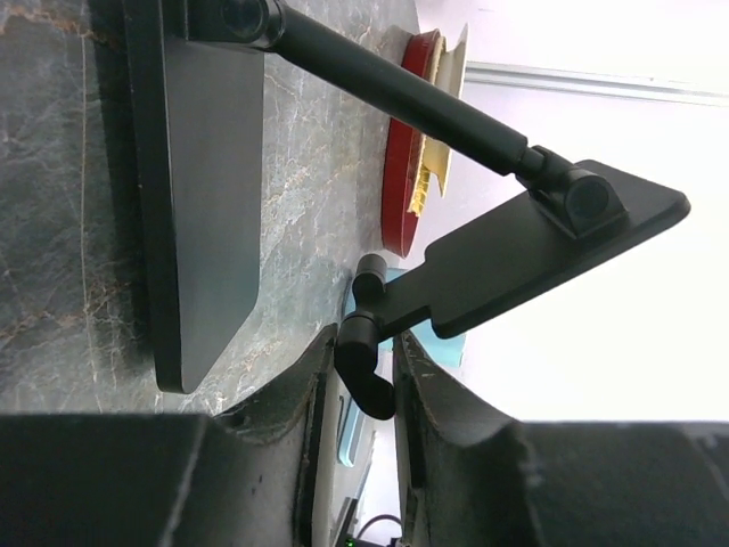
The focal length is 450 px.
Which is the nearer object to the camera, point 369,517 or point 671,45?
point 671,45

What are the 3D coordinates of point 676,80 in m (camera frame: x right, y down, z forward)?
(0.511, -0.326, 0.738)

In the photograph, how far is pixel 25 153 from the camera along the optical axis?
0.284 ft

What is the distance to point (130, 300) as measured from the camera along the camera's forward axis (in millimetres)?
124

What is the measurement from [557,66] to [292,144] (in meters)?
0.704

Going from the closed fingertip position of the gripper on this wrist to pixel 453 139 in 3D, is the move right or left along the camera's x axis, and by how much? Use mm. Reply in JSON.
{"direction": "right", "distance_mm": 22}

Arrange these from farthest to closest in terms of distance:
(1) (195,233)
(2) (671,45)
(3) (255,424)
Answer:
(2) (671,45)
(1) (195,233)
(3) (255,424)

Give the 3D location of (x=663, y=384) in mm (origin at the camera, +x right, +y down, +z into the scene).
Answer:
(546, 204, 824)

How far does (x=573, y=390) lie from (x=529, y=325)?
0.503 ft

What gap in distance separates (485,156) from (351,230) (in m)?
0.282

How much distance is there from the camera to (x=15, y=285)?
89 mm

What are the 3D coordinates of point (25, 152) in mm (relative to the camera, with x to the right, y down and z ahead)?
(-68, -24, 87)

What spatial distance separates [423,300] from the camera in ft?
0.414

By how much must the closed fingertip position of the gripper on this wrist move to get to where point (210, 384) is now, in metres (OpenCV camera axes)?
(-0.063, 0.026, 0.030)

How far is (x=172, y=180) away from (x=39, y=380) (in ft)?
0.178

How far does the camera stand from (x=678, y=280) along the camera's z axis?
0.800 m

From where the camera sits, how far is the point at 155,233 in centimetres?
11.5

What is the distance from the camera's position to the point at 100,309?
11.4 cm

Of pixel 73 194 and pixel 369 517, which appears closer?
pixel 73 194

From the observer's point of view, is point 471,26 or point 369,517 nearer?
point 471,26

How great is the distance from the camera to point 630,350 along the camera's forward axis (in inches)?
32.63

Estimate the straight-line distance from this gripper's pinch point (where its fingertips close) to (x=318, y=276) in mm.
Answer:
164

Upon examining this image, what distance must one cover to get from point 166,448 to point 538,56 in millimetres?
830

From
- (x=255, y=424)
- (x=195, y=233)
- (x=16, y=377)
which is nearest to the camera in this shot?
(x=255, y=424)

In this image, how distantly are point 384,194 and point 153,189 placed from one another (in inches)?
16.22

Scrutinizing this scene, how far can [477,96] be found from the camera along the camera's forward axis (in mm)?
816

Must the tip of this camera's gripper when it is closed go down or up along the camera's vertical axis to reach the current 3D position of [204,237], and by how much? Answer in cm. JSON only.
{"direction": "up", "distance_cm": 3.0}
